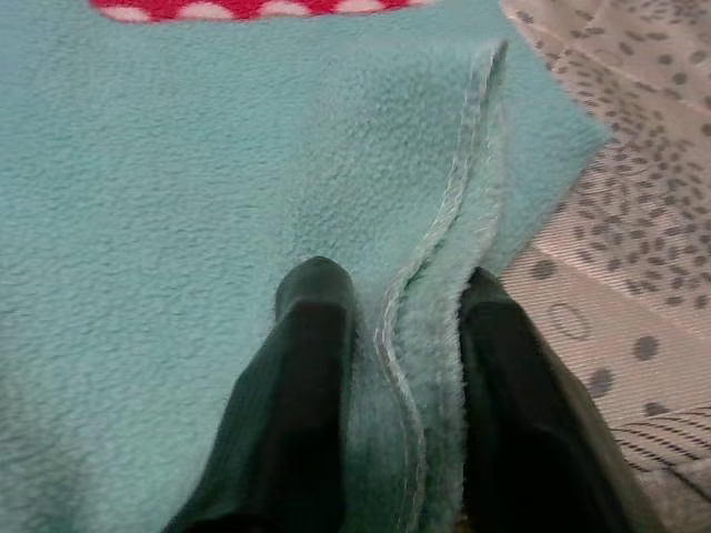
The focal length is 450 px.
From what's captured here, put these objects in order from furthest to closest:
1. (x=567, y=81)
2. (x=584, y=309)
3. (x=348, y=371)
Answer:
(x=567, y=81)
(x=584, y=309)
(x=348, y=371)

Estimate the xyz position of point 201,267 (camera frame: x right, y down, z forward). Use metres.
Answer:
(-0.035, 0.001, 0.101)

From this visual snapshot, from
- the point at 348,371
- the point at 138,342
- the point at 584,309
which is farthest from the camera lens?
the point at 584,309

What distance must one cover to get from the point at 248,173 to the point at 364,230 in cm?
3.4

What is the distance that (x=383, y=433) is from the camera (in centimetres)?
7.3

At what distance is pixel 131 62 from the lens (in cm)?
12.5

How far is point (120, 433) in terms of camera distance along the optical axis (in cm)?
8.2

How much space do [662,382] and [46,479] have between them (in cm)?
13.0

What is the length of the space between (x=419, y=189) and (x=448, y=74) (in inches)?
1.12

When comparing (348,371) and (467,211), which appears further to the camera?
(467,211)

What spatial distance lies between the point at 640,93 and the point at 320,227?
14.3 centimetres

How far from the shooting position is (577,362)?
0.105m

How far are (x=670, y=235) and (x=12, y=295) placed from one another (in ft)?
0.555

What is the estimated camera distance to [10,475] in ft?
0.250

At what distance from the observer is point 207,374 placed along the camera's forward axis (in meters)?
0.089

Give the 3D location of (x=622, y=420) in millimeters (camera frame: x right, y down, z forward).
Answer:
(60, 35, 101)

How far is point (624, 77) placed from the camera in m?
0.173

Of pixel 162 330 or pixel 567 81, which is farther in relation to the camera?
pixel 567 81

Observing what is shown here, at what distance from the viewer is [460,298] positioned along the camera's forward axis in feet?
0.273

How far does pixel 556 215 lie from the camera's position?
12.5 centimetres

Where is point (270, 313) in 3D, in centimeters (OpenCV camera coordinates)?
(-1.9, 1.1, 9.7)

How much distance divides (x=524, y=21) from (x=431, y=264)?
0.138 m

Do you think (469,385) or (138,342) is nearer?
(469,385)
